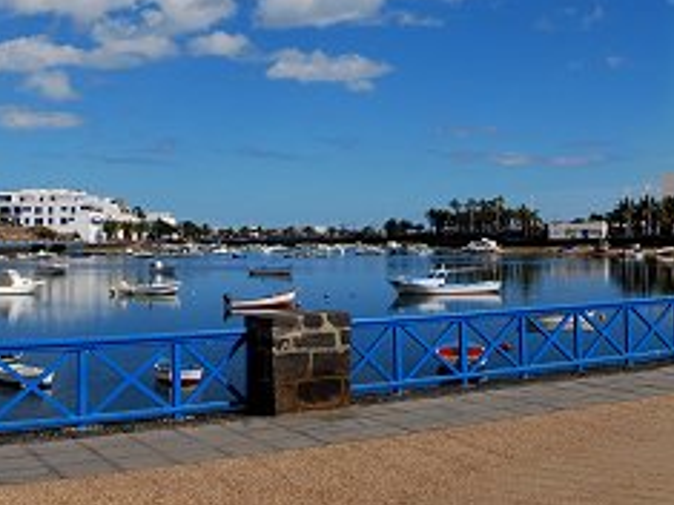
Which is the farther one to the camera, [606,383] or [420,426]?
[606,383]

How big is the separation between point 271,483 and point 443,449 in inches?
84.2

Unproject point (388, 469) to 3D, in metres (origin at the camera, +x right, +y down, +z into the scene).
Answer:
(0.38, 1.74, 10.15)

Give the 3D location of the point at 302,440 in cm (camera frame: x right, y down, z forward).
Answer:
(-34, 169, 1116)

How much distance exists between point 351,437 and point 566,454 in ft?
6.00

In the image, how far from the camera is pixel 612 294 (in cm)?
8015

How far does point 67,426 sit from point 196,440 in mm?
1285

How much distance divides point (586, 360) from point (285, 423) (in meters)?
6.03

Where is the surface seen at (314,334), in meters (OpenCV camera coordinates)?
(-0.27, 0.84, 12.66)

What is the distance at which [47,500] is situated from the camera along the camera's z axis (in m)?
8.52

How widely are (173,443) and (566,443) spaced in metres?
3.55

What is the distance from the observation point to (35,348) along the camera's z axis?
11.1m

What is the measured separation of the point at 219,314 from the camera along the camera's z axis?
63.4 m

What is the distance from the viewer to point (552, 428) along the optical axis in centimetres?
1234

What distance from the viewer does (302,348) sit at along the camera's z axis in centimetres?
1259

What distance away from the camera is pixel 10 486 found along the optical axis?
29.3 feet

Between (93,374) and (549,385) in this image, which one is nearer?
(549,385)

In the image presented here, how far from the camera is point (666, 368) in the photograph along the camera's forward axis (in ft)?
58.2

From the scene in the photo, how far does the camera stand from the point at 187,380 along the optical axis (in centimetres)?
2657

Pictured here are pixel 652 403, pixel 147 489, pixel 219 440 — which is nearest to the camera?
pixel 147 489

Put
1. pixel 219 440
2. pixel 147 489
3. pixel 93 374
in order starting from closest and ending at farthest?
pixel 147 489 → pixel 219 440 → pixel 93 374

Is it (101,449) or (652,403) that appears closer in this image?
(101,449)

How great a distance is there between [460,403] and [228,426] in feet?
10.1
